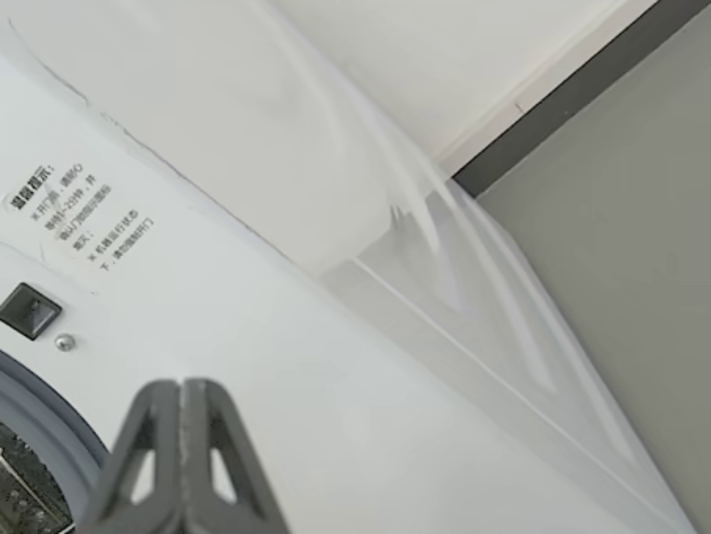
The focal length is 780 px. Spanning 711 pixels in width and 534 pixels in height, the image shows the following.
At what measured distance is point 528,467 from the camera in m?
0.40

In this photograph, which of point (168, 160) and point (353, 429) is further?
point (353, 429)

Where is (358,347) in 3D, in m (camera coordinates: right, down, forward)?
(0.001, 0.034, 0.335)

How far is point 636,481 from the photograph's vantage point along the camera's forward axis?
0.54 m

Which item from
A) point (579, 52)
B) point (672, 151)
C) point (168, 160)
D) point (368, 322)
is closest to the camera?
point (168, 160)

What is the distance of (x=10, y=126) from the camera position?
0.837 feet

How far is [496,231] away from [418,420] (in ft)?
1.78

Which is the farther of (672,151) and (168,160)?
(672,151)

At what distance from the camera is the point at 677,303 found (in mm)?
725

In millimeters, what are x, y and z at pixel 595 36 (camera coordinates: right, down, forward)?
(242, -238, 918)

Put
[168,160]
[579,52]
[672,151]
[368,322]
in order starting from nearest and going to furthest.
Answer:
1. [168,160]
2. [368,322]
3. [672,151]
4. [579,52]

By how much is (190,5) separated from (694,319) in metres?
0.48

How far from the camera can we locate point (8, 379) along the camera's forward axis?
33.6 cm

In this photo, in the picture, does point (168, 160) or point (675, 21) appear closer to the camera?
point (168, 160)

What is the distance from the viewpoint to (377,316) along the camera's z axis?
0.35 meters

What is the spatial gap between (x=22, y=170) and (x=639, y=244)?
2.118 ft

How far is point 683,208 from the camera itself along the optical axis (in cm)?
78.3

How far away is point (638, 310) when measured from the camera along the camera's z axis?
74.6 centimetres

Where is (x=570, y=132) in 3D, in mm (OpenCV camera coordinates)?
(230, -146, 959)

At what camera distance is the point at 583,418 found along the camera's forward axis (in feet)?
1.80

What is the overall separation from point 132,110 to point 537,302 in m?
0.52

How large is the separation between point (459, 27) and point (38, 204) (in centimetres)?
69.8

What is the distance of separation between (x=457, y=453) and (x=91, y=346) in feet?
0.59
